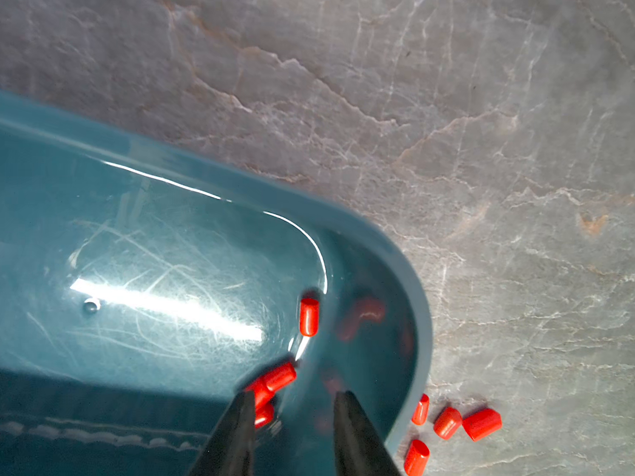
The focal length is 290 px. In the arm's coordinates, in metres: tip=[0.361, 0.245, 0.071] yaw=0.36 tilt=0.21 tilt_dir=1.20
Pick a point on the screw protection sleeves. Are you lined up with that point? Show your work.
Screw protection sleeves: pixel (308, 315)
Where the gripper would land: (277, 319)
Offset right in the picture ≈ 0.015 m
Offset up in the picture ≈ 0.004 m
Picture right, in the arm's axes = (cos(yaw), sin(yaw)) = (cos(0.36), sin(0.36)) = (0.936, 0.352)
Picture up, in the arm's axes = (-sin(yaw), cos(yaw)) = (-0.352, 0.936)
Move = offset right × picture right + offset up × picture up = 0.015 × (0.936, 0.352) + 0.004 × (-0.352, 0.936) = (0.013, 0.009) m
New position = tip + move = (0.361, 0.245) + (0.013, 0.009) = (0.374, 0.254) m
Length of the move = √(0.013² + 0.009²) = 0.016 m
Lined up (within 0.02 m)? 0.016 < 0.02, so yes
